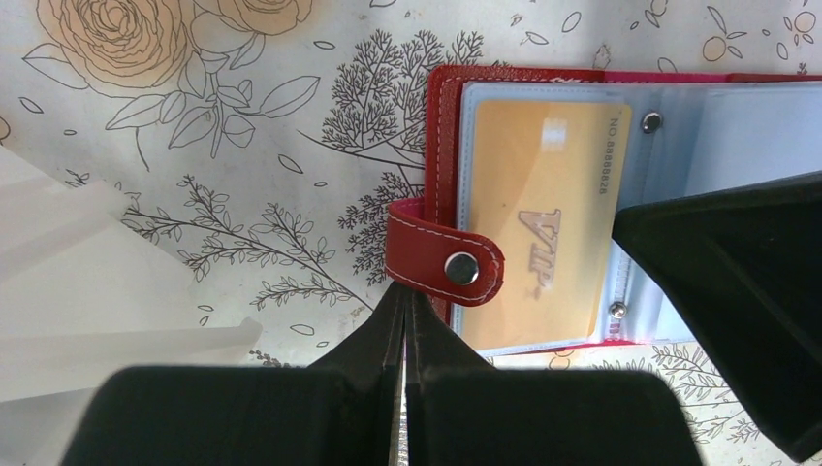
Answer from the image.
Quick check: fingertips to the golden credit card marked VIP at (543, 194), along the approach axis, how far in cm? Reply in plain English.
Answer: The approach-axis offset between the TCP and the golden credit card marked VIP at (543, 194) is 1.6 cm.
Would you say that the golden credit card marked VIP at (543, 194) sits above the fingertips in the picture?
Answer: Yes.
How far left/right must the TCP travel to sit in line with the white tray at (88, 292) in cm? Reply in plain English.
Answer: The off-center distance of the white tray at (88, 292) from the gripper centerline is 10.0 cm to the left.
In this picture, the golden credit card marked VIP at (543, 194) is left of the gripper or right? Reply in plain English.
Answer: Relative to the end effector, the golden credit card marked VIP at (543, 194) falls on the right.
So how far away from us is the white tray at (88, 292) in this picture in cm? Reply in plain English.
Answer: Looking through the camera, the white tray at (88, 292) is about 13.0 cm away.
